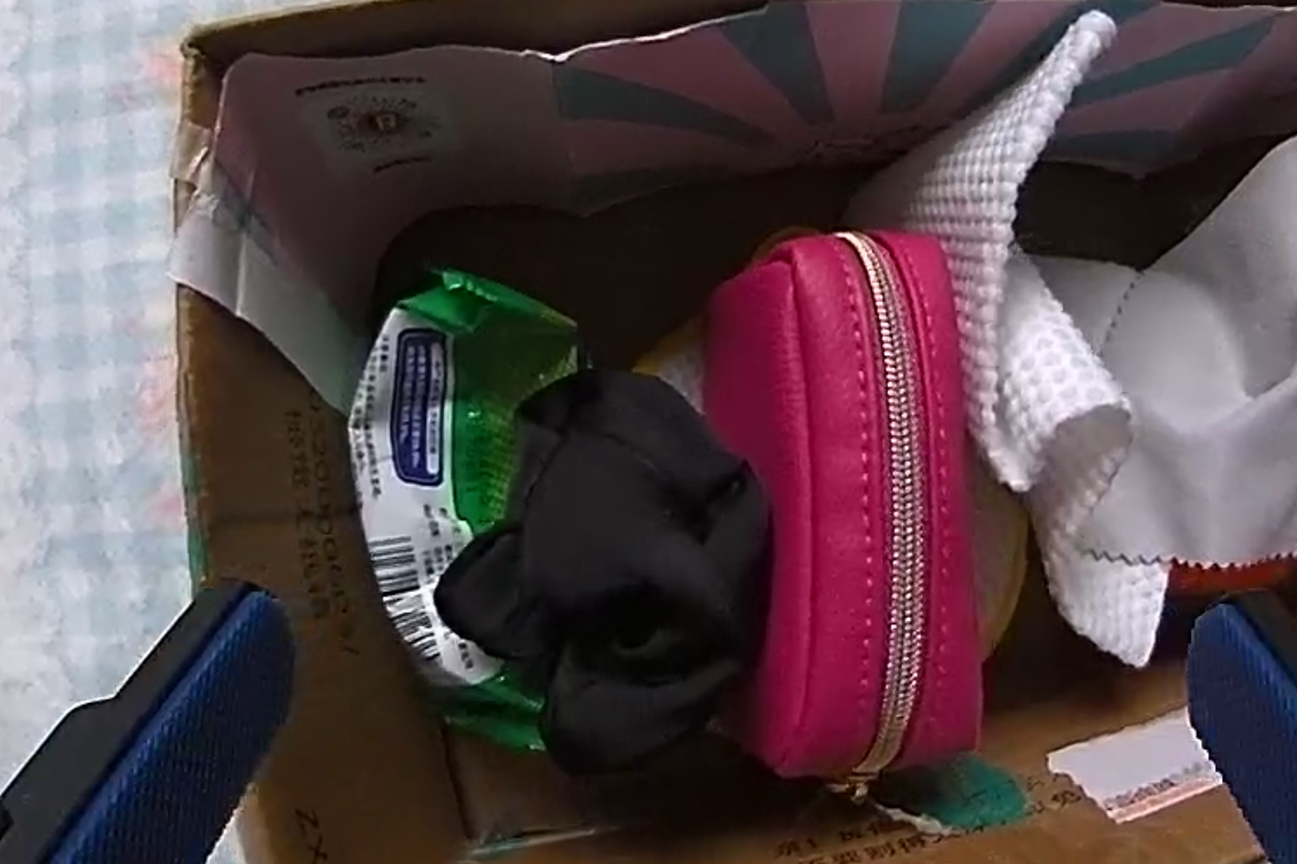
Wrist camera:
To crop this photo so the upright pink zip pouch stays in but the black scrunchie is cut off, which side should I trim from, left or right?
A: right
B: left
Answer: B
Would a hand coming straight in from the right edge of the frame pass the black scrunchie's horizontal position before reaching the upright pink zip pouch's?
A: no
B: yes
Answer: A
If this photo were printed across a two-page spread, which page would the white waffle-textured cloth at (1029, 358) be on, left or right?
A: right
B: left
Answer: A
